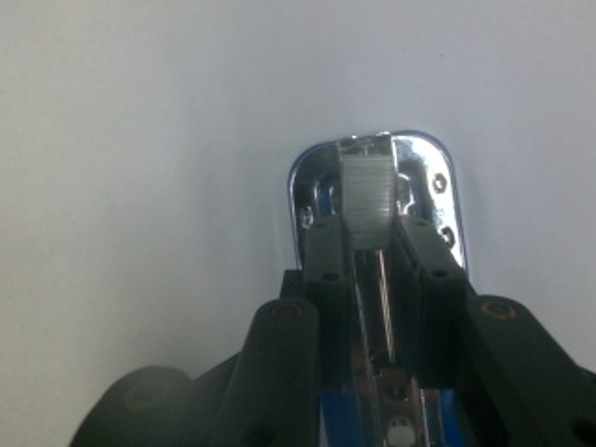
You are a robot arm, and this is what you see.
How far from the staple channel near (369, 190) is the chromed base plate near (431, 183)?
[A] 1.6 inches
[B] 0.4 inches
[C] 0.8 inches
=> A
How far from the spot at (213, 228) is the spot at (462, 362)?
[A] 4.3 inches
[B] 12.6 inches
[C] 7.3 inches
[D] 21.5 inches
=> A
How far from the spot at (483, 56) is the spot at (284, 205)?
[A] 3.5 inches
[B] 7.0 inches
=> A
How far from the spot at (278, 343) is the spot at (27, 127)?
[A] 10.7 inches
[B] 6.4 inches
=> B
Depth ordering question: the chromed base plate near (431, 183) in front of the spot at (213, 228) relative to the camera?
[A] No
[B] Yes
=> B
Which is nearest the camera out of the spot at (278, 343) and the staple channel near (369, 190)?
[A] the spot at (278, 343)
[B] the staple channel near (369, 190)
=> A
